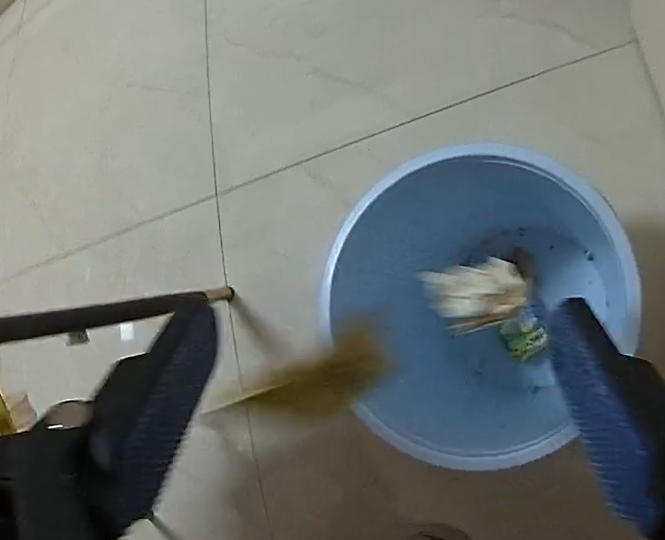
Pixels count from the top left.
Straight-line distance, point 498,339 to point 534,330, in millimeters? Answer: Approximately 42mm.
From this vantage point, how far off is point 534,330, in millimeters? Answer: Approximately 571mm.
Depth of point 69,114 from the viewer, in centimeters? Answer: Approximately 112.1cm.
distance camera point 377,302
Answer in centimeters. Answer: Approximately 50.8cm.
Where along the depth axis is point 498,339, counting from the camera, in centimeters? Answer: Approximately 58.7cm.
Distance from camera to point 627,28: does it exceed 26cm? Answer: Yep.
